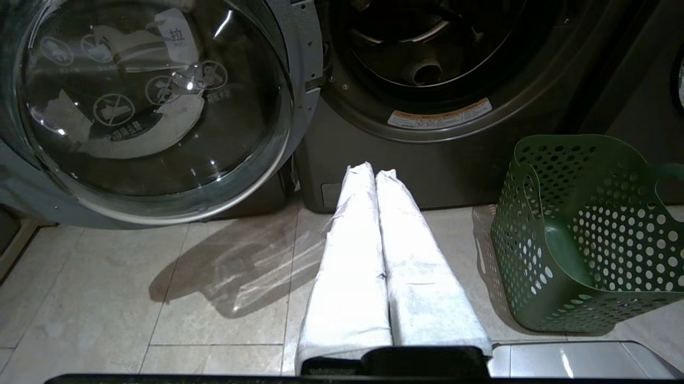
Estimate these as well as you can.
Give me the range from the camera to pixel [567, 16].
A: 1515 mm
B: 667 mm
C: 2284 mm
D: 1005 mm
B: 667 mm
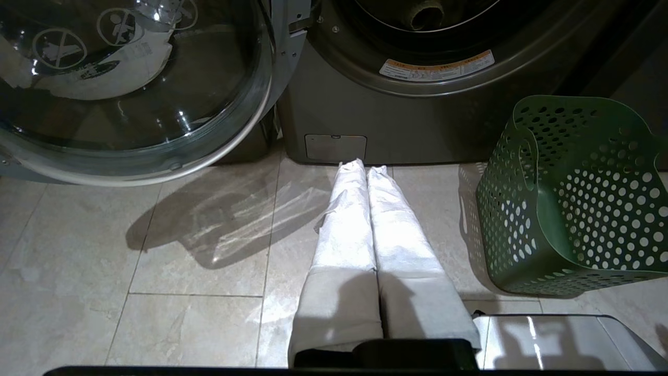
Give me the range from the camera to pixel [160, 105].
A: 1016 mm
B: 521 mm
B: 521 mm
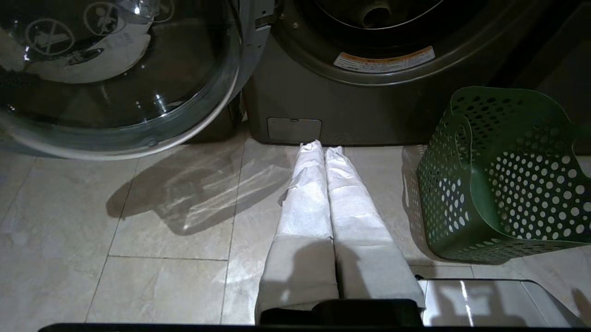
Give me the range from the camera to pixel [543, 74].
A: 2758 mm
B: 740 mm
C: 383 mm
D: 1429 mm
B: 740 mm
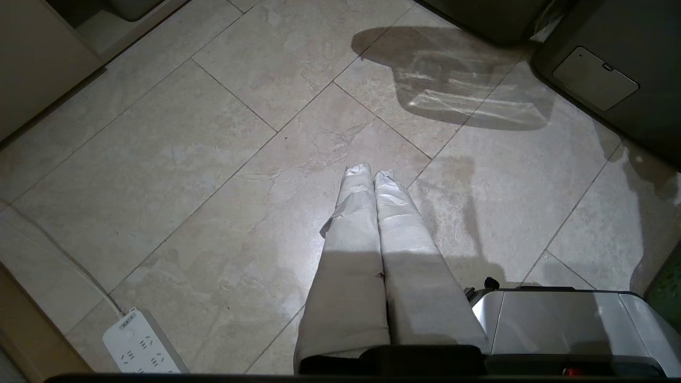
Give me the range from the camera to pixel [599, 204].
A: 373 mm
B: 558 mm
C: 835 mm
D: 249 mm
C: 835 mm
